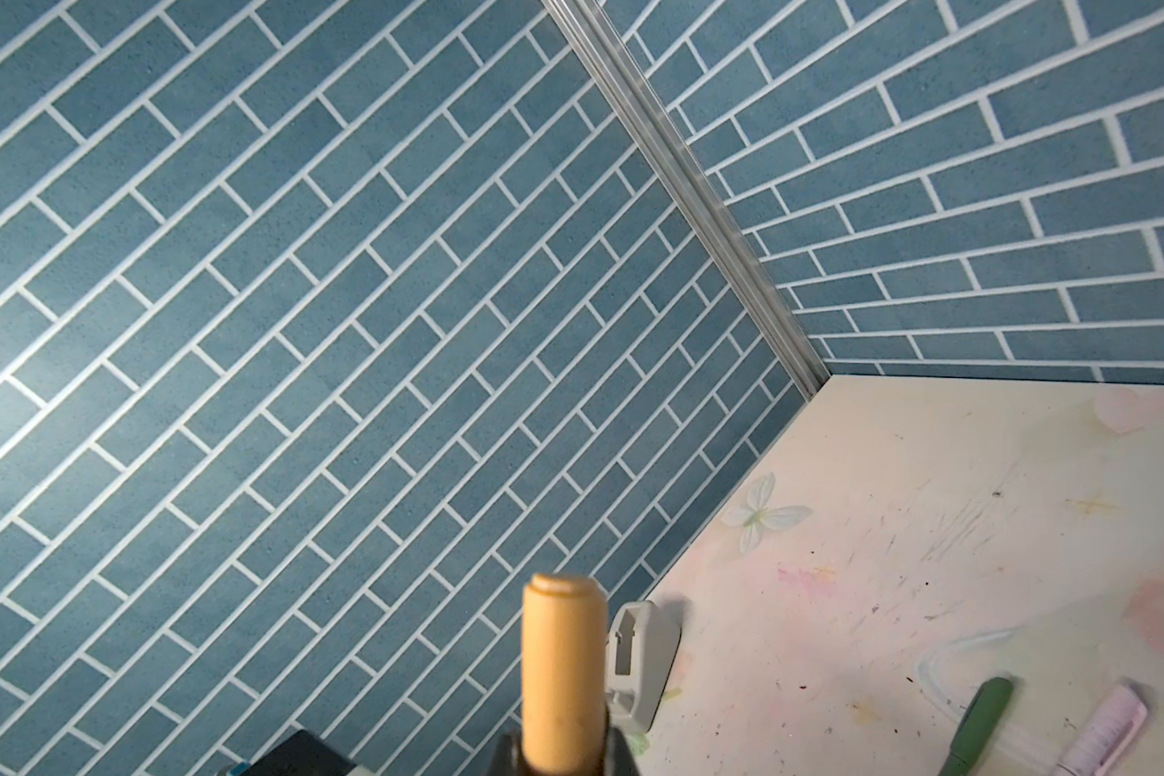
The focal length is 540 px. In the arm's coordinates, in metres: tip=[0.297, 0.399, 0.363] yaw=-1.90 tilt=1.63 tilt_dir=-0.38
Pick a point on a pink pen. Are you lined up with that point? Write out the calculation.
Pink pen: at (1112, 730)
Going straight down, the gripper lands: below the image
Error right in the image ~ 0.136 m
Error up in the image ~ 0.158 m
Image right, in the arm's axes = (cos(yaw), sin(yaw)) = (cos(-1.90), sin(-1.90)) = (-0.323, -0.946)
Image up, in the arm's axes = (-sin(yaw), cos(yaw)) = (0.946, -0.323)
Move = error right * image right + error up * image up = 0.136 * (-0.323, -0.946) + 0.158 * (0.946, -0.323) = (0.106, -0.180) m
Target = tip + move = (0.297, 0.399) + (0.106, -0.180) = (0.403, 0.219) m
Length of the move = sqrt(0.106**2 + (-0.180)**2) = 0.209 m
Lined up (within 0.02 m)? 0.209 >= 0.02, so no
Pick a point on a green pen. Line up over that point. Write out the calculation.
Green pen: at (977, 723)
Going straight down, the gripper lands: below the image
Error right in the image ~ 0.083 m
Error up in the image ~ 0.192 m
Image right, in the arm's axes = (cos(yaw), sin(yaw)) = (cos(-1.90), sin(-1.90)) = (-0.323, -0.946)
Image up, in the arm's axes = (-sin(yaw), cos(yaw)) = (0.946, -0.323)
Move = error right * image right + error up * image up = 0.083 * (-0.323, -0.946) + 0.192 * (0.946, -0.323) = (0.155, -0.141) m
Target = tip + move = (0.297, 0.399) + (0.155, -0.141) = (0.452, 0.258) m
Length of the move = sqrt(0.155**2 + (-0.141)**2) = 0.210 m
Already lined up (within 0.02 m)? 0.210 >= 0.02, so no
